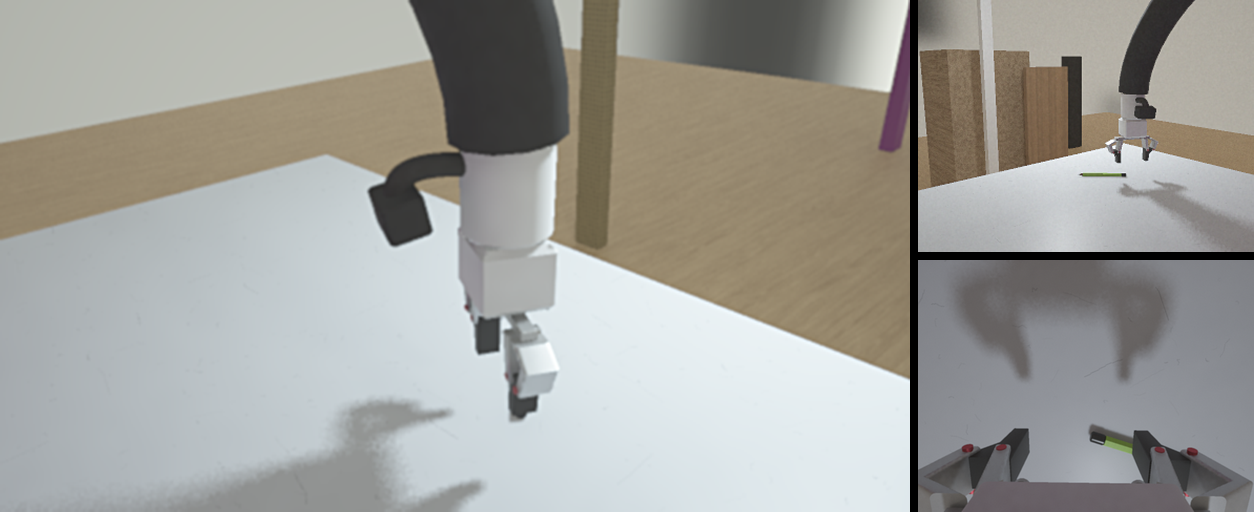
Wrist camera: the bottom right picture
Query: The point at (x=985, y=401) is how far from the camera? Reply in plain English.
Result: I'd estimate 0.159 m.
Query: What's the z-distance of the point at (x=1173, y=409) from the camera? Reply in plain English.
Result: Estimated at 0.162 m.
Query: Give an estimate of the distance between the point at (x=1061, y=333) and the point at (x=1044, y=282). Reply in plain English.
Result: 0.036 m or so.
Query: Say how far the point at (x=962, y=360) is from the point at (x=1037, y=393). Reply in plain English.
Result: About 0.060 m.
Query: is the point at (x=1061, y=333) further away than 0.23 m from cam
Write 1 for yes and 0 for no.
Result: 0
Query: What's the distance from my viewpoint to the point at (x=962, y=360)? Reply in plain English.
Result: Maybe 0.152 m.
